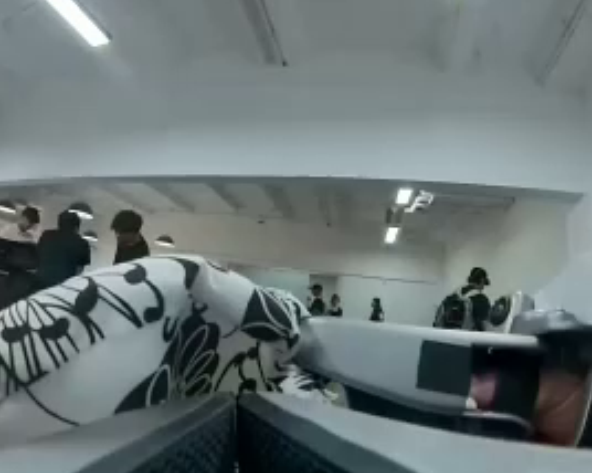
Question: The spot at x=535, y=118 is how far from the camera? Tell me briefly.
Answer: Maybe 2.71 meters.

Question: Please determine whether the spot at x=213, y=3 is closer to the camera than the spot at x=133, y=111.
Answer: Yep.

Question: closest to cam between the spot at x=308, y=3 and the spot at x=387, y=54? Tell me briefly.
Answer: Looks like the spot at x=308, y=3.

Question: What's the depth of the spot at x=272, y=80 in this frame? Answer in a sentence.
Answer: I'd estimate 3.21 meters.

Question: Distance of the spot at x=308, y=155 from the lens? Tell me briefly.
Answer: 3.02 meters.

